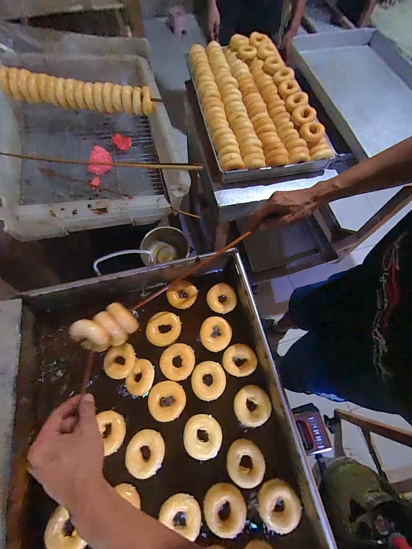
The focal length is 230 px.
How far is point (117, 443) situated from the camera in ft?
1.44

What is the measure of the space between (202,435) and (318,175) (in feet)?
2.67

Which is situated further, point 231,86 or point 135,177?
point 231,86

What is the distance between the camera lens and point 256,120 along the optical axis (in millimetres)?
761

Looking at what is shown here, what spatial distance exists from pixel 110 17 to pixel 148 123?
79.2 cm

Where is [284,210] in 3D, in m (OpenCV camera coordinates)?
(0.148, -0.121, 0.436)

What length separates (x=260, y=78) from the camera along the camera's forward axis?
86.0 cm

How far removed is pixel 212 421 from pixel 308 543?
260 millimetres

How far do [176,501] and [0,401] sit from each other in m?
0.35

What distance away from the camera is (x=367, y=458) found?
1.04 meters

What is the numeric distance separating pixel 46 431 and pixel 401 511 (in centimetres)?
107.5

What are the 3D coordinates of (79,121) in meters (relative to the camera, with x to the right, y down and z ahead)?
(-0.421, -0.508, 0.766)

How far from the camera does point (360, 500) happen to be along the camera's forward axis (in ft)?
2.50

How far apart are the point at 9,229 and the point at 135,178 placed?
356mm

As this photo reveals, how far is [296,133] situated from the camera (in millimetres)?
732

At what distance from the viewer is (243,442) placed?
1.486 feet

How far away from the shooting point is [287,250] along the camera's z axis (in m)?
1.28

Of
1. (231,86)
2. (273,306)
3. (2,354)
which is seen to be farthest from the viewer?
(273,306)

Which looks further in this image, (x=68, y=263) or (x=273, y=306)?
(x=273, y=306)

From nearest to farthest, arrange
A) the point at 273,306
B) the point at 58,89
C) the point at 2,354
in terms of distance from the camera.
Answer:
the point at 2,354
the point at 58,89
the point at 273,306

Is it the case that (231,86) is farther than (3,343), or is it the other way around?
(231,86)

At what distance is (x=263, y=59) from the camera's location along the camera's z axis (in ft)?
2.91

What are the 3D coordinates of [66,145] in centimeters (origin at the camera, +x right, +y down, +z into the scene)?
(-45.8, -42.4, 75.7)
